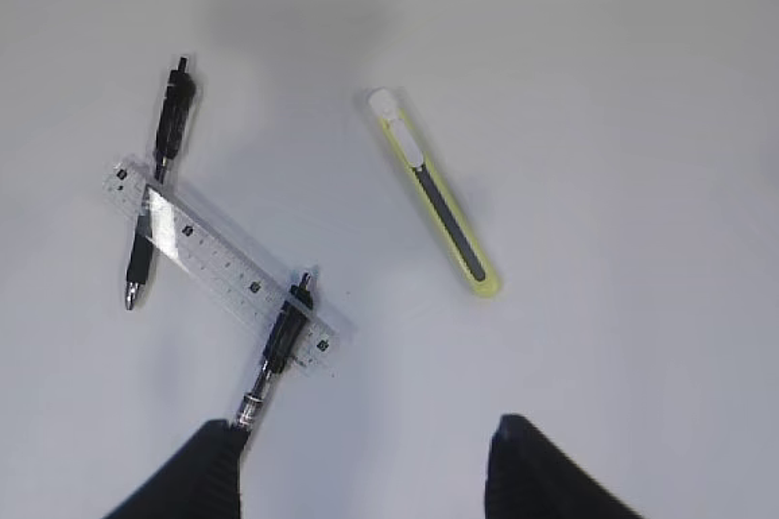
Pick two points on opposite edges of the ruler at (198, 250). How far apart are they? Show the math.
Actual size ≈ 16.3 cm
Edges: (105, 177), (331, 354)
Size in pixels = √((331 - 105)² + (354 - 177)²) = 287 px
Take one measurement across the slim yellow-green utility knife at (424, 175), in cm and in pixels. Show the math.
Actual size ≈ 12.9 cm
Edges: (377, 89), (491, 296)
Size in pixels = √((491 - 377)² + (296 - 89)²) = 236 px
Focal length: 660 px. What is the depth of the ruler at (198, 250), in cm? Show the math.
Depth = focal length × actual size / size in pixels = 660 × 16.3 / 287 = 37.5 cm
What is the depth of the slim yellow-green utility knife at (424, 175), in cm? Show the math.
Depth = focal length × actual size / size in pixels = 660 × 12.9 / 236 = 36.1 cm
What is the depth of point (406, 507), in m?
0.363
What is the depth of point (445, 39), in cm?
37.1
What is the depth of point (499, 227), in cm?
36.4
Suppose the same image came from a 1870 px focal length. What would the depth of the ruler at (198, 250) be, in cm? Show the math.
Depth = focal length × actual size / size in pixels = 1870 × 16.3 / 287 = 106.2 cm
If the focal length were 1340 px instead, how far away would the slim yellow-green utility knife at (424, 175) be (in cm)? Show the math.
Depth = focal length × actual size / size in pixels = 1340 × 12.9 / 236 = 73.2 cm
